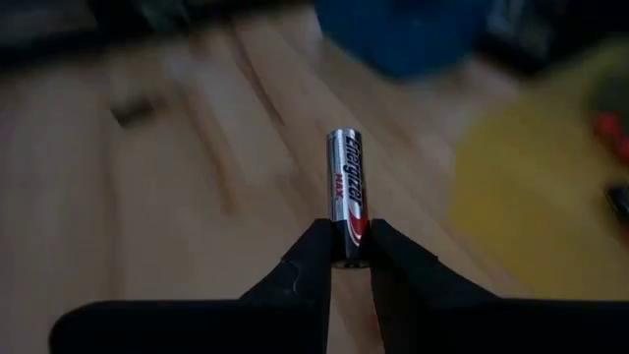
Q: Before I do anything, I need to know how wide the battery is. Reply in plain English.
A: I'd say 1.2 cm.
